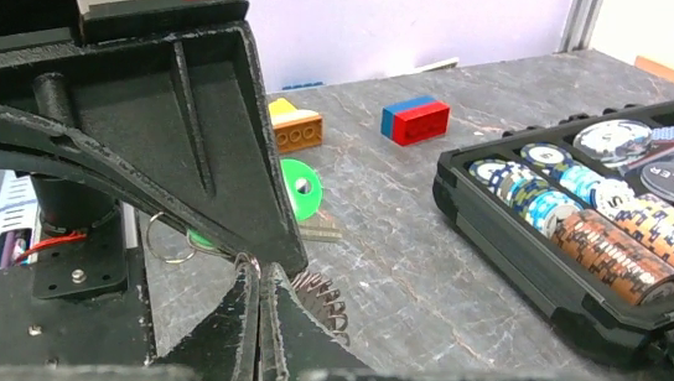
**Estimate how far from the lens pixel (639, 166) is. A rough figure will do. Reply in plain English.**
In camera coordinates, pixel (639, 166) has a depth of 18 inches.

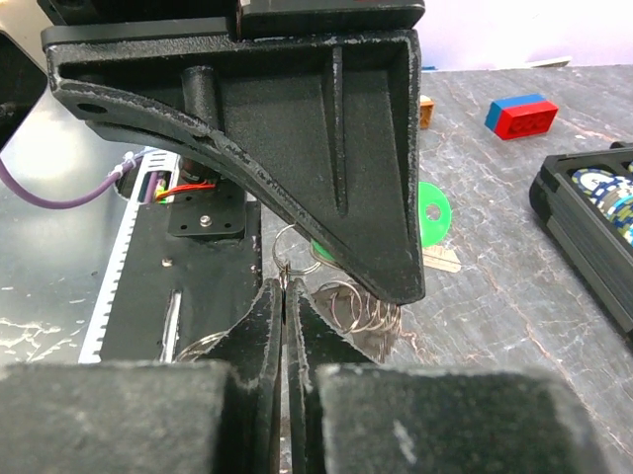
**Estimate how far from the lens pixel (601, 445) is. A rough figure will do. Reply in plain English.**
In camera coordinates, pixel (601, 445) has a depth of 11 inches.

